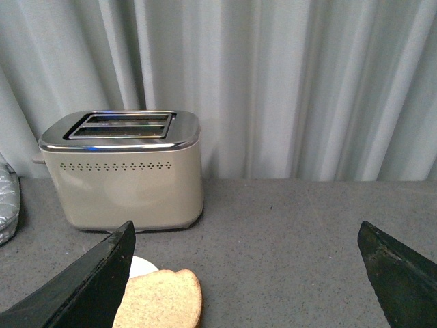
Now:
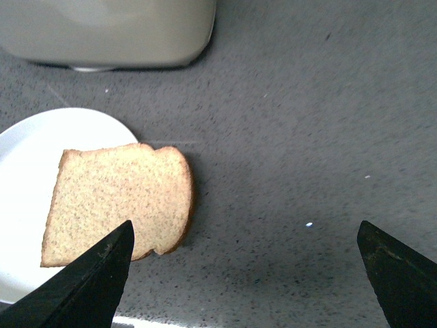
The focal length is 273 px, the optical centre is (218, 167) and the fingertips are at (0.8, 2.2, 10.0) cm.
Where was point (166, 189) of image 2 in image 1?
[184, 296]
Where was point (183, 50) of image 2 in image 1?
[187, 217]
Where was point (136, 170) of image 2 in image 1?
[163, 286]
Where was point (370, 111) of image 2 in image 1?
[305, 245]
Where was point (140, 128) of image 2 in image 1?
[158, 266]
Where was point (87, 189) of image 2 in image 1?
[126, 304]
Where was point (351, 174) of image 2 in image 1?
[302, 283]
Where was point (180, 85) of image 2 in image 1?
[184, 239]
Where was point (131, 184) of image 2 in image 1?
[159, 296]
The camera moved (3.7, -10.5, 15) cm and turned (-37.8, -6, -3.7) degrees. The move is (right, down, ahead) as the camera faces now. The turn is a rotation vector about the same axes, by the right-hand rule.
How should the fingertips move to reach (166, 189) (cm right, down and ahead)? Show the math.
Same point in image 1: (184, 296)
Lens distortion: small
Without the rotation = (184, 296) rotated by (37.8, 6, 3.7) degrees = (213, 105)
Disparity in y = 105 - 189 = -84 px
Pixels from centre = 105 - 167 = -62 px
Depth = (focal length · move down - pixels from centre · move ahead) / disparity = (273 · (-10.5) - (-62) · 15) / (-84) = (-2866.5 - (-930)) / (-84) = -1936.5 / (-84) = 23.1 cm
Right of the camera = (x - centre x) · depth / focal length = (166 - 218) · 23.1 / 273 = -4.4 cm
Down from the camera = (y - centre y) · depth / focal length = (189 - 167) · 23.1 / 273 = 1.9 cm
Offset = (right, down, depth) - fingertips = (-4.4, 1.9, 23.1) - (0.8, 2.2, 10.0) = (-5.2, -0.3, 13.1) cm
Would closing now pinch that exact spot? no
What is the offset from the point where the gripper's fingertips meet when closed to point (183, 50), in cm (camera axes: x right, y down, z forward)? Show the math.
Same point in image 1: (187, 217)
Lens distortion: small
Without the rotation = (187, 217) rotated by (37.8, 6, 3.7) degrees = (218, 24)
Disparity in x = 218 - 183 = 35 px
Pixels from centre = 218 - 218 = 0 px
Depth = (focal length · move right - pixels from centre · move ahead) / disparity = (273 · 3.7 - 0 · 15) / 35 = (1010.1 - 0) / 35 = 1010.1 / 35 = 28.9 cm
Right of the camera = (x - centre x) · depth / focal length = (183 - 218) · 28.9 / 273 = -3.7 cm
Down from the camera = (y - centre y) · depth / focal length = (50 - 167) · 28.9 / 273 = -12.4 cm
Offset = (right, down, depth) - fingertips = (-3.7, -12.4, 28.9) - (0.8, 2.2, 10.0) = (-4.5, -14.6, 18.9) cm
Would closing now pinch that exact spot? no
